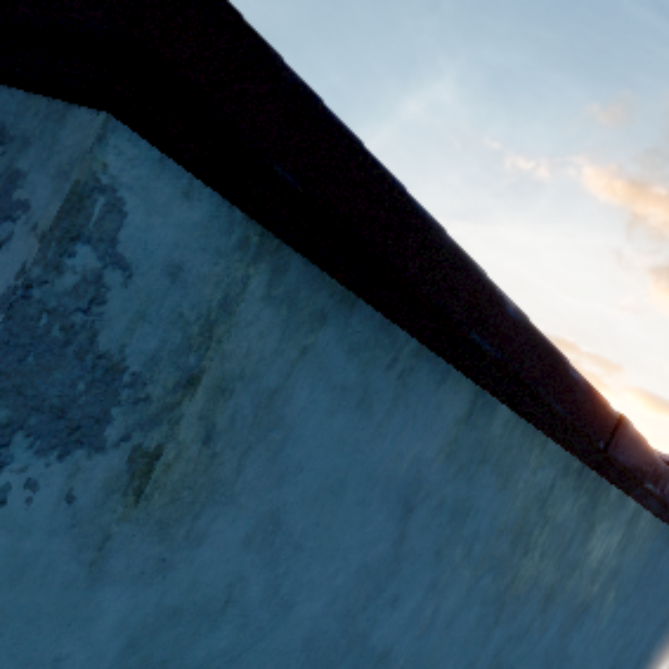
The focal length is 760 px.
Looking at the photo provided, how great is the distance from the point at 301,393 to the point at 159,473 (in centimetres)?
45

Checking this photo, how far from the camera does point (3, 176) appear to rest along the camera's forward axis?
1460mm

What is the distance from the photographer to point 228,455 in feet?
6.02

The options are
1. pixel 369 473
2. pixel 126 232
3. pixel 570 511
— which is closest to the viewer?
pixel 126 232

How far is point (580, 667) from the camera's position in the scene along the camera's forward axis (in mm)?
5066

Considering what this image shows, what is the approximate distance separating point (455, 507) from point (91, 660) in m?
1.53

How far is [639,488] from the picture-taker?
170 inches

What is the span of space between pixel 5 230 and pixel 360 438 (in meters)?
1.20

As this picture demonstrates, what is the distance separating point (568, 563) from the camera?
13.4ft

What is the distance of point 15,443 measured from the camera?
1.39 meters

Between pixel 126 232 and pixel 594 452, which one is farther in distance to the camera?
pixel 594 452

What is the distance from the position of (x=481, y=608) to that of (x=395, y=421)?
1512mm

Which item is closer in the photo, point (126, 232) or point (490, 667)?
point (126, 232)

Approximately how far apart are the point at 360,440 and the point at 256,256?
0.78 metres

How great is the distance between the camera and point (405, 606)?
283 centimetres

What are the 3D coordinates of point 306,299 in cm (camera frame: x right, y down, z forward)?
(-7, -8, 186)

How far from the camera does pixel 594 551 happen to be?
4.34 m

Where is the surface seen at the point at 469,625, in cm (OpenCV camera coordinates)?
(60, 132, 337)

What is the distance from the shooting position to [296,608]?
2292 mm

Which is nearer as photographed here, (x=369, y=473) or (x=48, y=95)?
(x=48, y=95)

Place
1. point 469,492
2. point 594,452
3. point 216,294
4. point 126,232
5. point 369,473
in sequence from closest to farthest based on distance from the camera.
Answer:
1. point 126,232
2. point 216,294
3. point 369,473
4. point 469,492
5. point 594,452

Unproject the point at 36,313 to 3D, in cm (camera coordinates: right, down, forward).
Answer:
(-54, -3, 134)

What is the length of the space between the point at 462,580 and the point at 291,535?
1270mm
